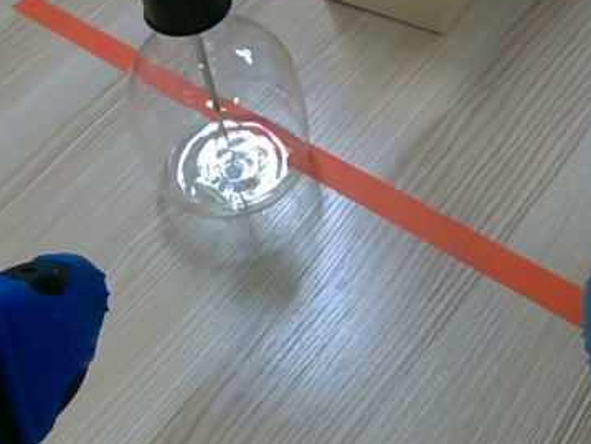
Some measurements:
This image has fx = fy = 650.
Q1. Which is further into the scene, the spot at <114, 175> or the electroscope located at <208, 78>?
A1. The spot at <114, 175>

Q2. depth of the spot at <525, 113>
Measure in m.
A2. 0.386 metres

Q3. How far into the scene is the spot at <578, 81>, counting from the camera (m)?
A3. 0.394 metres

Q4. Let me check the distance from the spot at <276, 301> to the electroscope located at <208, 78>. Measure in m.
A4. 0.117 metres

